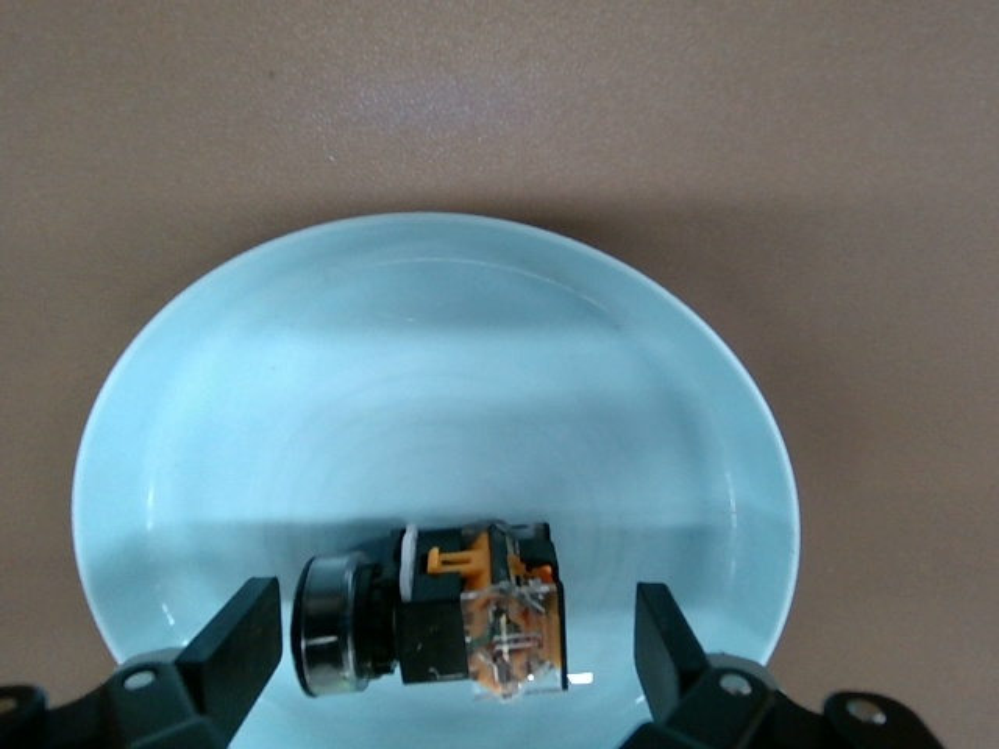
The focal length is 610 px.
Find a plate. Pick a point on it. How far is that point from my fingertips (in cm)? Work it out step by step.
Where the fingertips would meet: pixel (463, 597), depth ≈ 16.4 cm
Plate: pixel (369, 375), depth ≈ 15.6 cm
Forward = object depth − fingertip depth = 15.6 − 16.4 = -0.8 cm
Right of the fingertips ≈ -2.4 cm
Down from the fingertips ≈ -6.0 cm
Straight-line distance = √(forward² + right² + down²) = √((-0.8)² + (-2.4)² + (-6.0)²) = 6.5 cm
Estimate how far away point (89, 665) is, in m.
0.187
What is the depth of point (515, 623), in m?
0.149
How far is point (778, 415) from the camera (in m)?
0.162
